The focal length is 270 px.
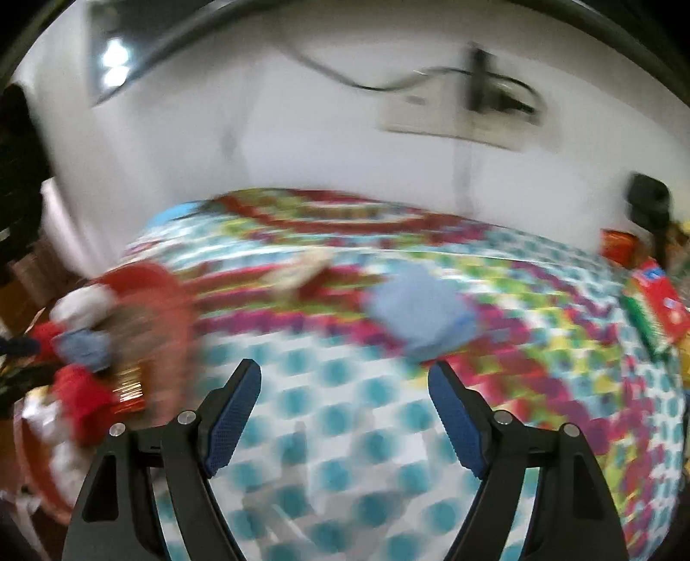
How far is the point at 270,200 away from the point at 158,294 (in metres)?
0.204

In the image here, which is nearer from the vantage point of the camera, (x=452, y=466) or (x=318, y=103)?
(x=452, y=466)

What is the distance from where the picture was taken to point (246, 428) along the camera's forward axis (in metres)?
0.162

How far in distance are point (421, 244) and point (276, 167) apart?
24.5 cm

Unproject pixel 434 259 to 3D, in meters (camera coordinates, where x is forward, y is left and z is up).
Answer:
(0.276, -0.098, 0.037)

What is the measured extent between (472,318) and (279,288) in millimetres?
163

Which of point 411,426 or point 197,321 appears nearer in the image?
point 411,426

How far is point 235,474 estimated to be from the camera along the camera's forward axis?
0.137 meters

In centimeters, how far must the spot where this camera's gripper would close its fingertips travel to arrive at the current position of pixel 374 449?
6.9

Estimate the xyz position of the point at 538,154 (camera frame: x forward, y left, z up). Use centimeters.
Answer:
(23.0, -24.1, 17.3)

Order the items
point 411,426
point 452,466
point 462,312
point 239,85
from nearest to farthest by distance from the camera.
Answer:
point 452,466 < point 411,426 < point 462,312 < point 239,85

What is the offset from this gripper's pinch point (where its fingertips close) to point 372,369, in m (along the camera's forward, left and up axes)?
(0.062, -0.020, -0.020)

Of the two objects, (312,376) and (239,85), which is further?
(239,85)

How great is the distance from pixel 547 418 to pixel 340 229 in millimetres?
303

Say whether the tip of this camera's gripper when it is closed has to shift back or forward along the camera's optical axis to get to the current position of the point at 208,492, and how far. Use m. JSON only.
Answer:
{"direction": "back", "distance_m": 0.086}

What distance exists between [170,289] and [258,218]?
6.50 inches

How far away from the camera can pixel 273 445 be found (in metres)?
0.152

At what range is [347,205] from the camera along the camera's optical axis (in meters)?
0.351

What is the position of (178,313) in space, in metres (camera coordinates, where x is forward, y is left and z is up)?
(0.244, 0.179, -0.021)

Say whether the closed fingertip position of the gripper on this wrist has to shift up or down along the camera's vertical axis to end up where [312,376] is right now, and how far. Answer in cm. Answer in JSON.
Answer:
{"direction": "down", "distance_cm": 2.6}

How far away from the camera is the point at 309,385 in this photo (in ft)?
0.609

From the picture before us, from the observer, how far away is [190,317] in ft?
0.628

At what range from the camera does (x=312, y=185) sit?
369mm

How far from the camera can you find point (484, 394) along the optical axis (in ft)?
0.540

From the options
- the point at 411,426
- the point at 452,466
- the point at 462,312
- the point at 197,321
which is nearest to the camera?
the point at 452,466

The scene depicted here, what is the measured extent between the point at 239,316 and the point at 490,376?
0.741 feet

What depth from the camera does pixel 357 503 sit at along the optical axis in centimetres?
12.3
